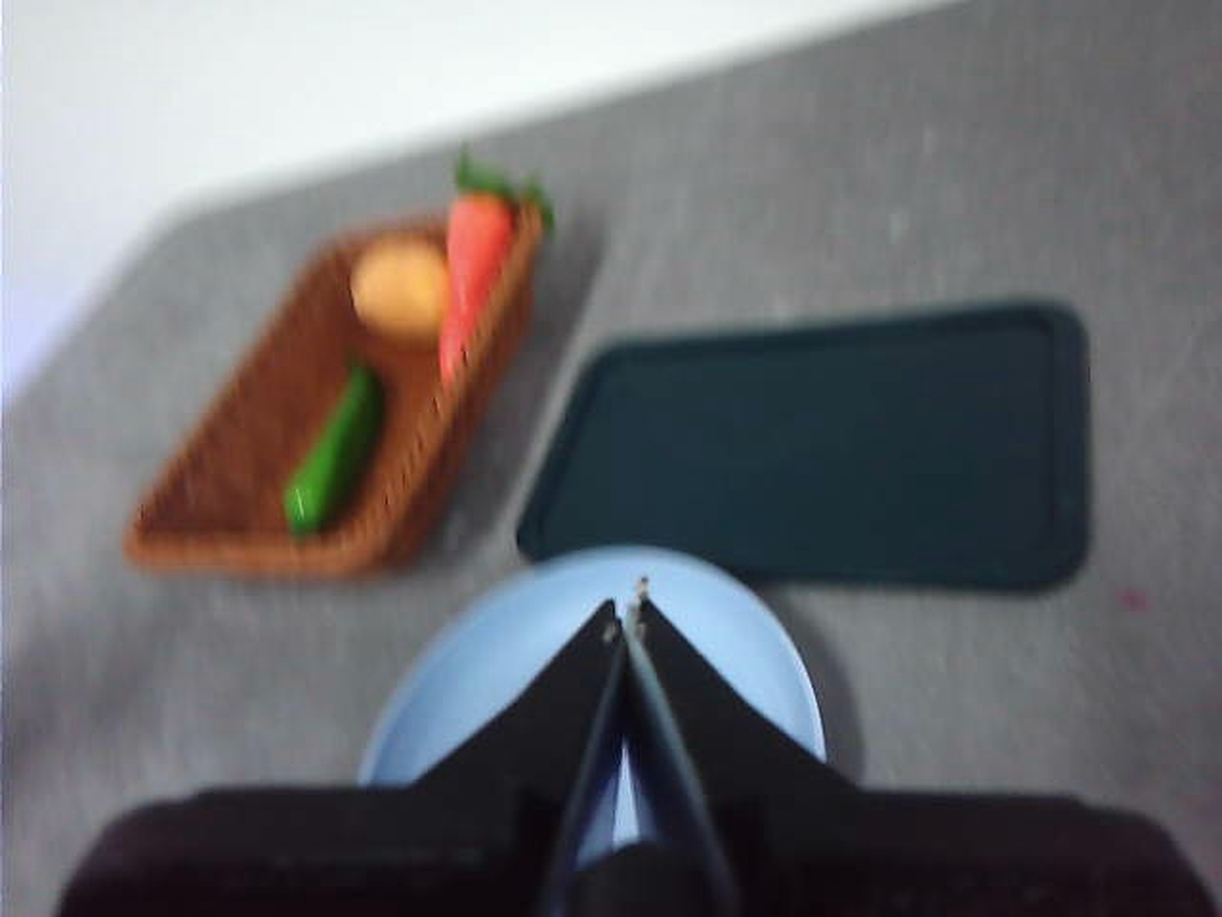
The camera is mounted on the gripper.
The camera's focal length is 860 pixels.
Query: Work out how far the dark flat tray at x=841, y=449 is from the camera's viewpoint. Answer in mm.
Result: About 418 millimeters.
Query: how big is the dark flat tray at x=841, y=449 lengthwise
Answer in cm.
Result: I'd guess 27.2 centimeters.
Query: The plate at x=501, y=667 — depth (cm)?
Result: 41.5 centimeters.
